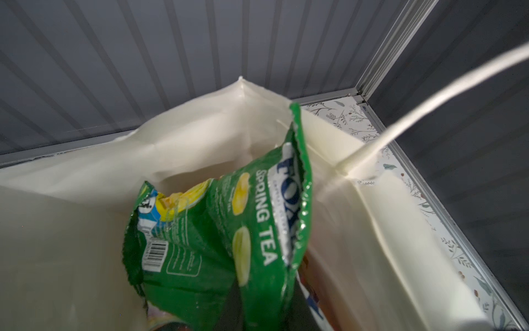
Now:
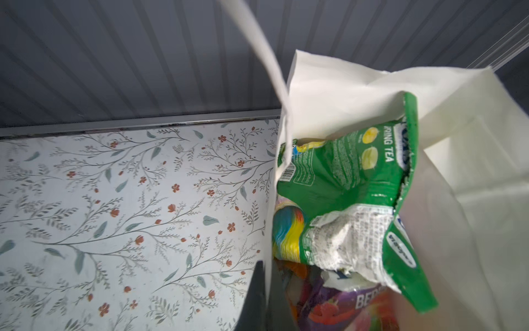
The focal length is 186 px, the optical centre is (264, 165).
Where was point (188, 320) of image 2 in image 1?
out of view
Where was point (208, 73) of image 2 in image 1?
[54, 86]
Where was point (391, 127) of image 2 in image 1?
moved
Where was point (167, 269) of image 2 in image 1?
out of view
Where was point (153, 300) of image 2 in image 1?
out of view
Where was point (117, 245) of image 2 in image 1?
out of view
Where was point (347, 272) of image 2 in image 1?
out of view
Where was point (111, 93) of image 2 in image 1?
out of view
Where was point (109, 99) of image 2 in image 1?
out of view
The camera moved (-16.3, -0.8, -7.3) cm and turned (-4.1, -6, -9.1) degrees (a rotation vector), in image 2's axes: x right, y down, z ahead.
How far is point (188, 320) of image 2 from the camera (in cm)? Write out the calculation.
Same point in image 1: out of view, so can't triangulate
Depth by eye: about 31.1 cm
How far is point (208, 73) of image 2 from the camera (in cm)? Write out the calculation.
Same point in image 1: (54, 86)
Lens distortion: small, but non-square pixels can throw off triangulation
Depth by eye: about 39.1 cm
